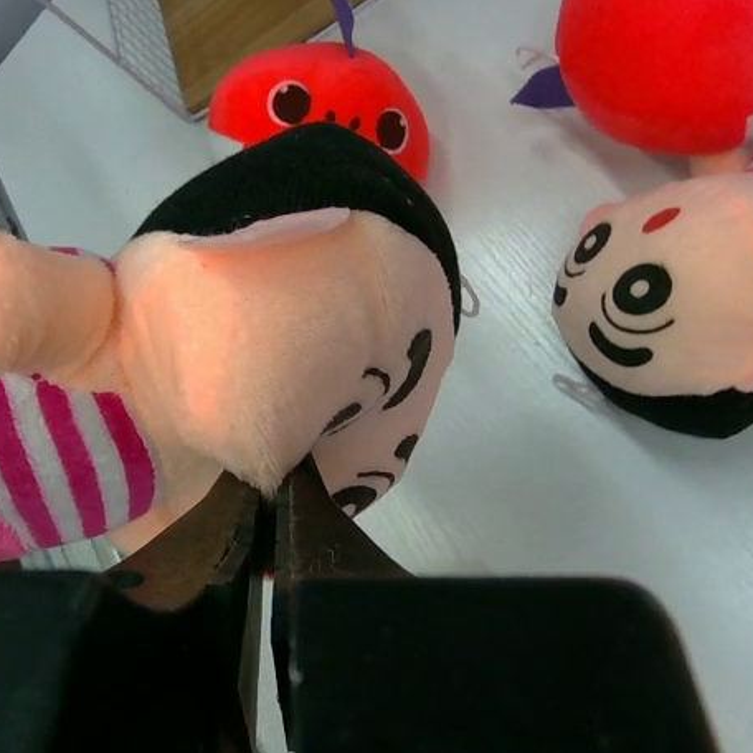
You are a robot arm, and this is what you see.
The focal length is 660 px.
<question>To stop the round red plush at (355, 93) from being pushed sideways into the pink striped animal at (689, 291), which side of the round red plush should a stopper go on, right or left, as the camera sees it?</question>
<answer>right</answer>
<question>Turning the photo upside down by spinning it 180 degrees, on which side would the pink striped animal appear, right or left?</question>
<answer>left</answer>
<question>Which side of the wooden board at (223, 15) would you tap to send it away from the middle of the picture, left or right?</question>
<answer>right</answer>
